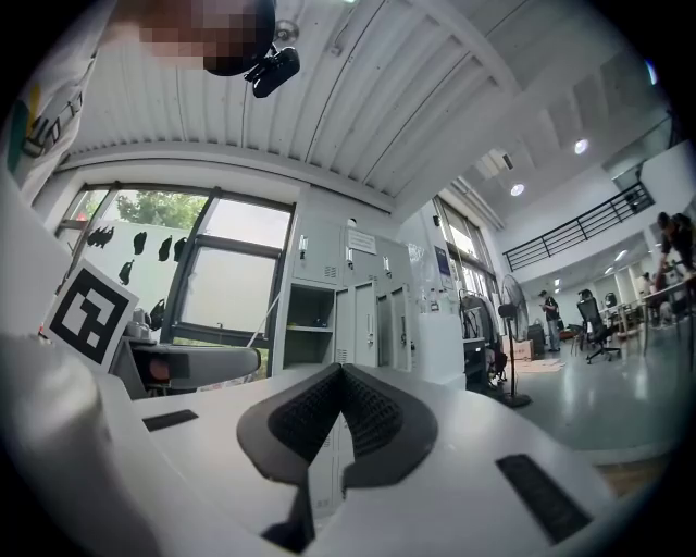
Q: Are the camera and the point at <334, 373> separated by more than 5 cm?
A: yes
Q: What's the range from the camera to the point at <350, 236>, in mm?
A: 1075 mm
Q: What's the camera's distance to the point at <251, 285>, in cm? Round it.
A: 140 cm
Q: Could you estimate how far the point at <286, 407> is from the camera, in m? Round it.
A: 0.06 m
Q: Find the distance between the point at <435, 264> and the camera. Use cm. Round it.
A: 219 cm
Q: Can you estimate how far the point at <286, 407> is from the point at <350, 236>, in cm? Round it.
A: 108 cm
